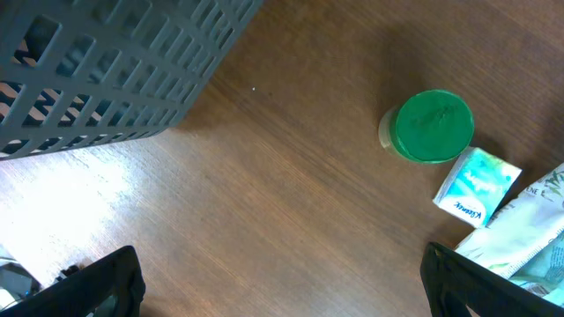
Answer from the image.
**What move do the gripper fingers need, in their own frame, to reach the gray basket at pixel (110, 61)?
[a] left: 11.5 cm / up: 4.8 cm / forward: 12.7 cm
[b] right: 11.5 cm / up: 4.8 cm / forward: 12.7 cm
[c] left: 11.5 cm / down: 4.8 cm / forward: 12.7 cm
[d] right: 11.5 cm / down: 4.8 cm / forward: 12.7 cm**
[a]

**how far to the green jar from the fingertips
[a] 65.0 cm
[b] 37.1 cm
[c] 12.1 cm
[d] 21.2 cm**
[d]

